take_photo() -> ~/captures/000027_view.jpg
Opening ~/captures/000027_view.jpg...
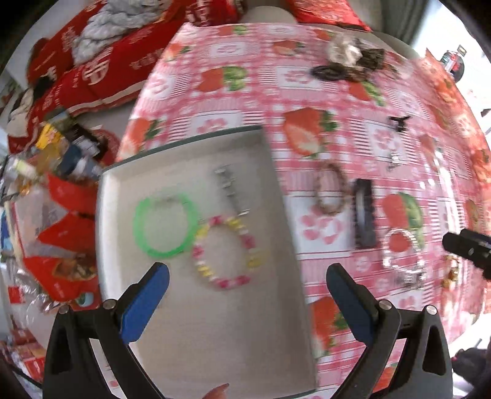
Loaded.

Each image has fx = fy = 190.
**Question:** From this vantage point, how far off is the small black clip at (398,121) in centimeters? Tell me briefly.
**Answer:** The small black clip at (398,121) sits about 21 cm away.

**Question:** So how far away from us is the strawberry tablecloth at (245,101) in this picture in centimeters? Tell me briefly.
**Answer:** 24 cm or so.

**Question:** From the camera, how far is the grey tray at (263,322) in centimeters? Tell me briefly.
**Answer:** About 17 cm.

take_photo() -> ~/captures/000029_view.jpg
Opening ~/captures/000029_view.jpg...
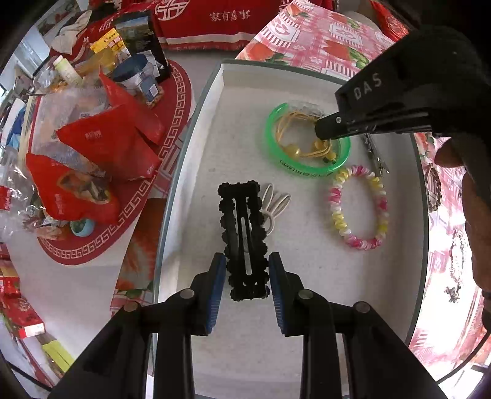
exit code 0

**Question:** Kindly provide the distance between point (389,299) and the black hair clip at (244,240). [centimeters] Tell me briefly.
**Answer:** Best guess: 15 cm.

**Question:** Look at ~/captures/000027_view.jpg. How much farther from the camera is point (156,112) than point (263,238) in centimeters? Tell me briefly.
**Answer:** 7 cm, approximately.

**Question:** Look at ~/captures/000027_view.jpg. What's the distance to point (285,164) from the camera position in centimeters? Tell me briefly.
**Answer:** I'd estimate 21 cm.

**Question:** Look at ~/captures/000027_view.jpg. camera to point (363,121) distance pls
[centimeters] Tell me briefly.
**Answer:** I'd say 23 cm.

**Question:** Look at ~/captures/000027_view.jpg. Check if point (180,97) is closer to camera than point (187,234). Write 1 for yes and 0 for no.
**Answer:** 0

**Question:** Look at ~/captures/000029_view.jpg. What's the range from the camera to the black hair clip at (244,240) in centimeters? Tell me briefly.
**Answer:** Looks like 13 cm.

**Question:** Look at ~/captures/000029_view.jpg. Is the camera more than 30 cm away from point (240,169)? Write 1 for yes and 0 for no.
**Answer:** 0

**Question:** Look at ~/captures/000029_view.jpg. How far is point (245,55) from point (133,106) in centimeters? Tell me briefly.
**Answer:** Straight line: 24 cm.

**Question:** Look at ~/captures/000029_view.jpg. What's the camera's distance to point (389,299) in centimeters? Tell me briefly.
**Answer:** 13 cm, roughly.

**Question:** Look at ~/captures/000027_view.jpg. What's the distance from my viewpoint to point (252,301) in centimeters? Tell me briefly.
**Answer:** 17 cm.

